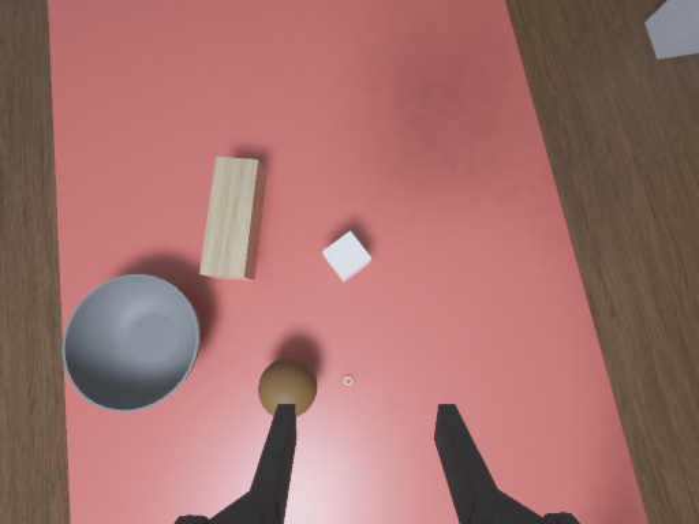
**Question:** Judging by depth only, is the bowl located at (131, 343) nearer to the viewer than the ball located at (288, 385)?
**Answer:** no

**Question:** Judging by depth only, is the spot at pixel (524, 478) nearer to the viewer than the spot at pixel (175, 48)?
**Answer:** yes

**Question:** Judging by depth only, is the spot at pixel (389, 171) nearer to the viewer than the cube located at (347, 257)?
**Answer:** no

**Question:** Along the viewing direction, how far away is the block located at (234, 220)? [millimetres] A rough figure will do.
**Answer:** 401

**Question:** Not the pixel distance, the real one: how far is the cube located at (347, 257) from the block located at (234, 220)? [millimetres] A rough figure will do.
**Answer:** 142

**Question:** How much distance separates the camera from the spot at pixel (399, 234)? [millimetres] A rough figure will do.
**Answer:** 447

**Question:** What's the distance to the spot at pixel (447, 505) from the camera position? [millimetres] A rough figure will do.
**Answer:** 398

**Question:** What's the range from the camera to the spot at pixel (64, 217)? [millimetres] A rough figure will do.
**Answer:** 447

